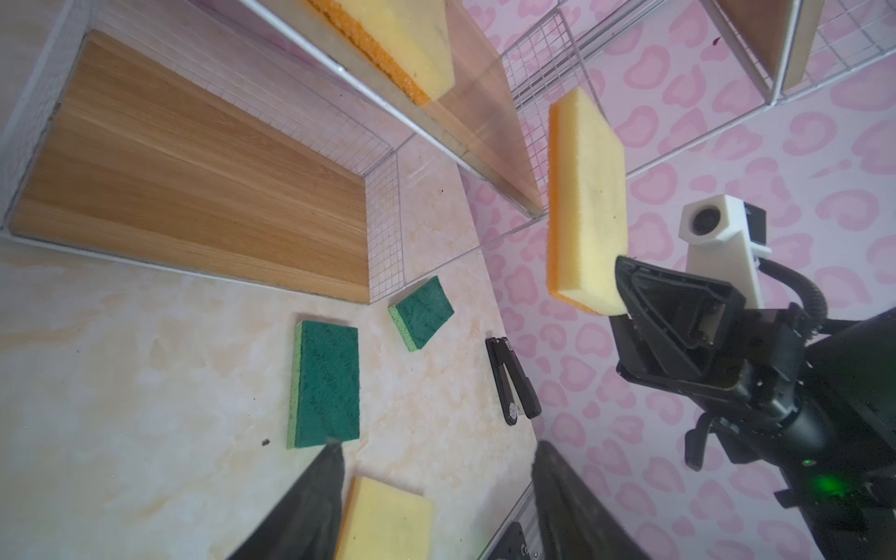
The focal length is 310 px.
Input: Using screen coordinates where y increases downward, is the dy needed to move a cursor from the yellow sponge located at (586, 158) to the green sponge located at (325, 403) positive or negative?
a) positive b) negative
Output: a) positive
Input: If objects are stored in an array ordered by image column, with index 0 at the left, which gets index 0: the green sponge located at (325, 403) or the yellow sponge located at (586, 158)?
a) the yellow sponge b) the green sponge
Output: b) the green sponge
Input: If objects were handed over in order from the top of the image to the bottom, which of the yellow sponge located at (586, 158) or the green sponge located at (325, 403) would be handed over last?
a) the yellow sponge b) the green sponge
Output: b) the green sponge
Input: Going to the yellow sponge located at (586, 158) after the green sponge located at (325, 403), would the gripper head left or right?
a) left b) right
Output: b) right
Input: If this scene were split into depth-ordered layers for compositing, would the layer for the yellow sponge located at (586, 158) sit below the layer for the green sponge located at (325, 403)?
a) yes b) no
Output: b) no
